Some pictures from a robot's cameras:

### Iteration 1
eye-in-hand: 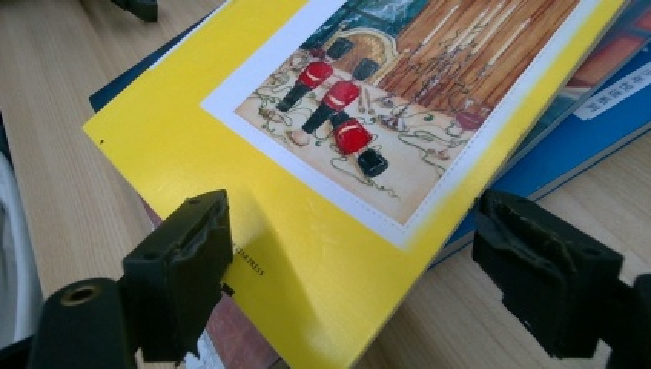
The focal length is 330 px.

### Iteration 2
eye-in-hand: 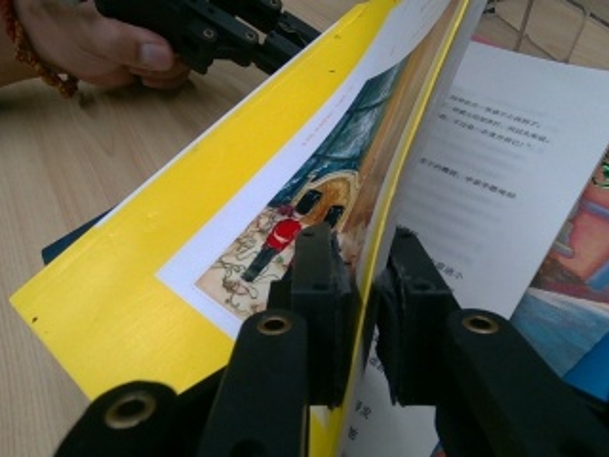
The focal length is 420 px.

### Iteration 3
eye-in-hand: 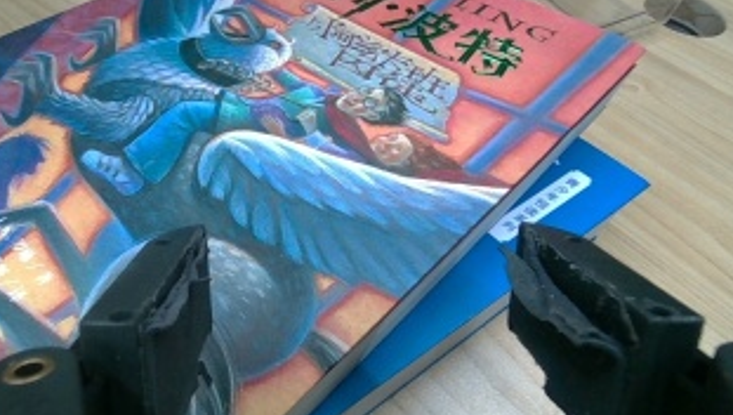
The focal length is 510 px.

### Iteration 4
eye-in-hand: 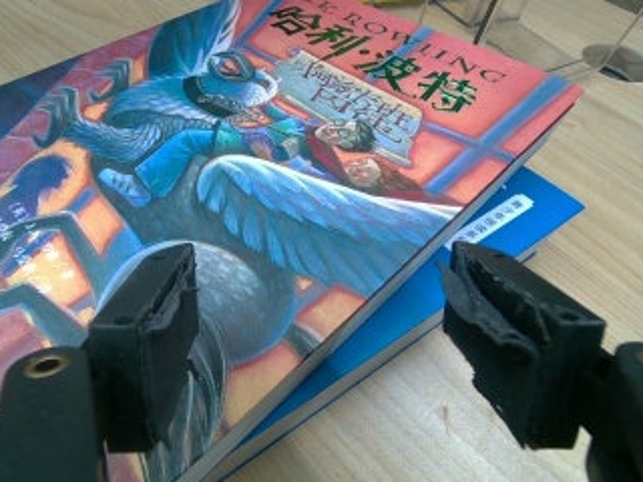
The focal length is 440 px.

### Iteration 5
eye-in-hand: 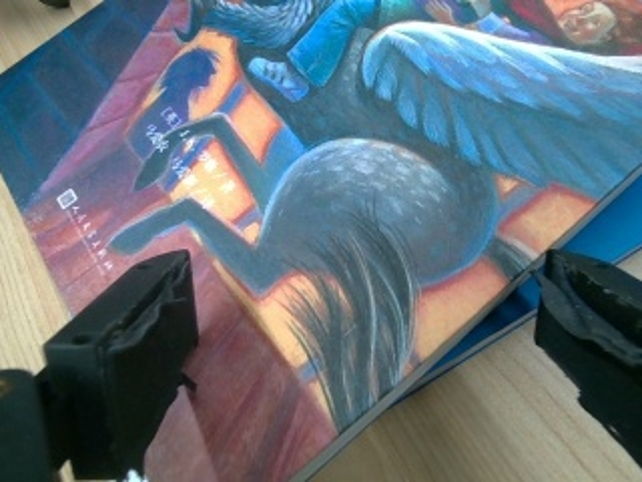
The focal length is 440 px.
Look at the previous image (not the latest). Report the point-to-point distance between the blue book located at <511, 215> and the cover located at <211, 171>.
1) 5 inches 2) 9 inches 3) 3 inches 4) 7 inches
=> 1
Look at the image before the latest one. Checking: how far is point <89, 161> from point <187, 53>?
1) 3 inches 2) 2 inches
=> 1
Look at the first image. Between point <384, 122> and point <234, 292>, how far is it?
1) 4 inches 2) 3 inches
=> 2
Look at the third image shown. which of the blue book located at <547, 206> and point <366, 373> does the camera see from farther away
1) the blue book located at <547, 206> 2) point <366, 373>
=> 1
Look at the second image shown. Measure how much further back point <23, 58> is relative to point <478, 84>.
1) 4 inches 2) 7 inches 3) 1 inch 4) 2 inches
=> 1
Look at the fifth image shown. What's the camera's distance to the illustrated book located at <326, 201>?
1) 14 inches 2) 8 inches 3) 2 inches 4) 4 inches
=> 4
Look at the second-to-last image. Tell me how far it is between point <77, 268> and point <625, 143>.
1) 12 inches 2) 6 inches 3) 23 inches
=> 1
